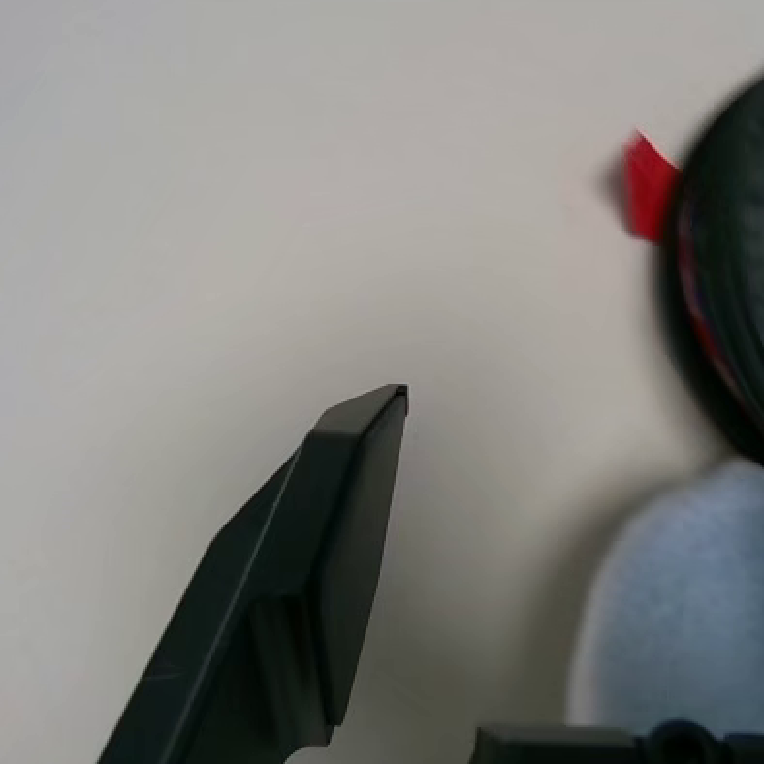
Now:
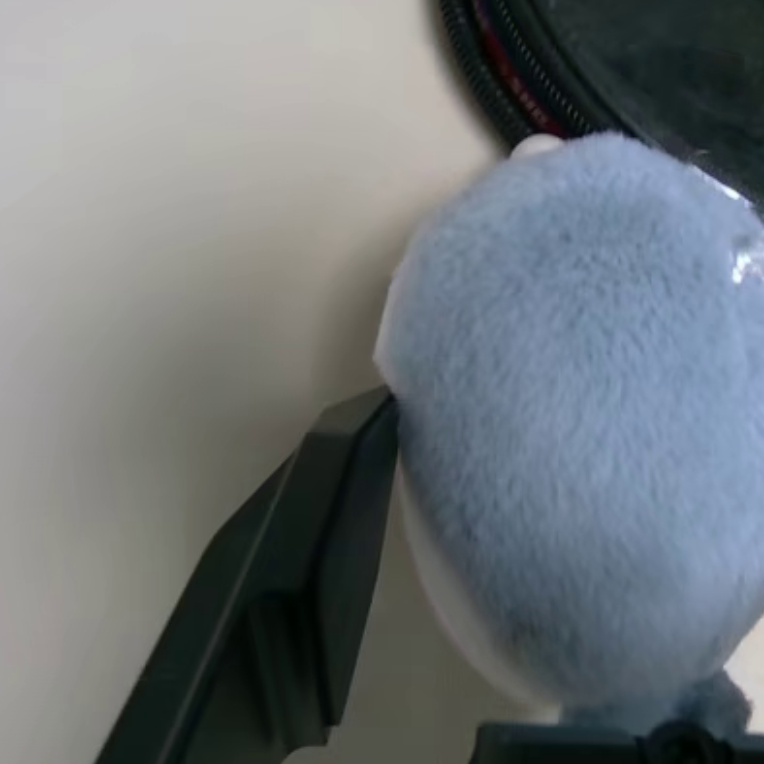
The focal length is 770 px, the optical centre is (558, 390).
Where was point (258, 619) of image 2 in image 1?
on the gripper
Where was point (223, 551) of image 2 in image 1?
on the gripper
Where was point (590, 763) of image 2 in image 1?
on the gripper
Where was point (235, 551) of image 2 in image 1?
on the gripper
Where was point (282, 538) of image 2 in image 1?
on the gripper
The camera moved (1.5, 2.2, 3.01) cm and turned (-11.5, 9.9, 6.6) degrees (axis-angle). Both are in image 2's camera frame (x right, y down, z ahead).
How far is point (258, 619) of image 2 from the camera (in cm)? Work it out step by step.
In image 1: it moves with the camera, so can't triangulate
Estimated depth: about 7.7 cm
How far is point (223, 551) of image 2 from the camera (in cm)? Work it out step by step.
In image 1: it moves with the camera, so can't triangulate
Estimated depth: about 8.2 cm
